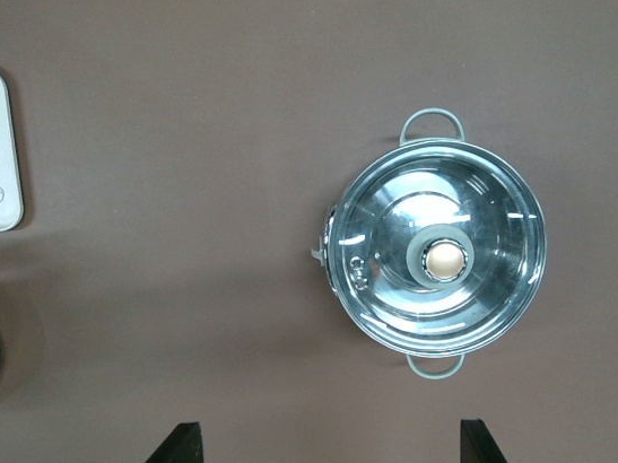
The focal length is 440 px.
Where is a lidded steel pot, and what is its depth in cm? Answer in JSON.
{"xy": [441, 263], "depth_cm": 43.1}
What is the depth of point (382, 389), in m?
0.646
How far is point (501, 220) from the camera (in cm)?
53.4
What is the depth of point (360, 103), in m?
0.581
